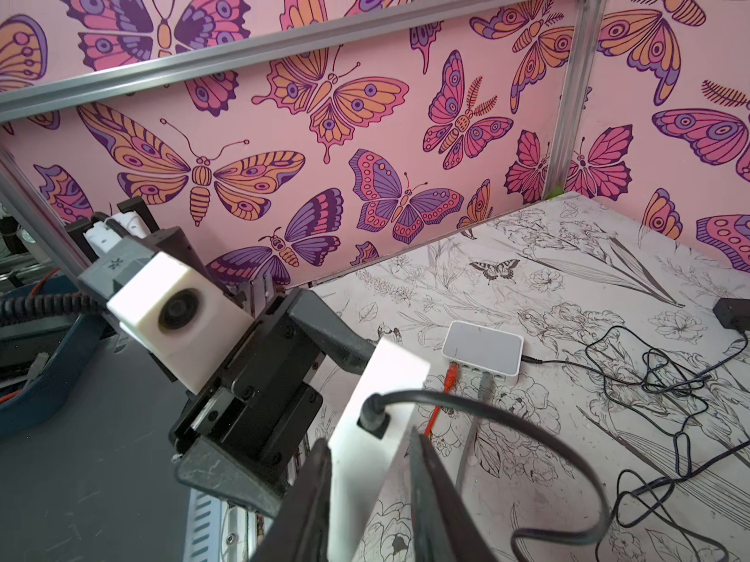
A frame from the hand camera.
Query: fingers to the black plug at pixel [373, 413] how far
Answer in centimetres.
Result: 1.7 cm
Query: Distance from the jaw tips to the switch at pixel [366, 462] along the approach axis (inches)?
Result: 0.3 in
